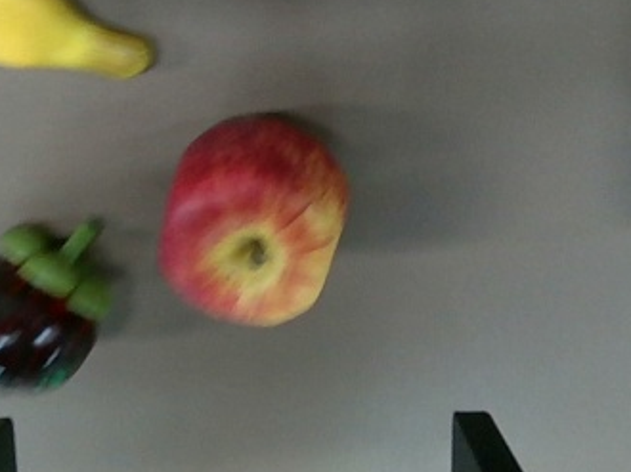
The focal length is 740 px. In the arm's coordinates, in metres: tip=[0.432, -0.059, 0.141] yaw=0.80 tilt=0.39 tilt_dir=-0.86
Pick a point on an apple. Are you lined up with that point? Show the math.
Apple: at (255, 211)
Where the gripper would land: (262, 211)
Error right in the picture ≈ -0.002 m
Error up in the picture ≈ 0.001 m
Picture right, in the arm's axes = (cos(yaw), sin(yaw)) = (cos(0.80), sin(0.80)) = (0.697, 0.717)
Picture up, in the arm's axes = (-sin(yaw), cos(yaw)) = (-0.717, 0.697)
Move = error right · picture right + error up · picture up = -0.002 · (0.697, 0.717) + 0.001 · (-0.717, 0.697) = (-0.002, -0.001) m
New position = tip + move = (0.432, -0.059) + (-0.002, -0.001) = (0.430, -0.060) m
Length of the move = √((-0.002)² + (-0.001)²) = 0.002 m
Lined up (within 0.02 m)? 0.002 < 0.02, so yes
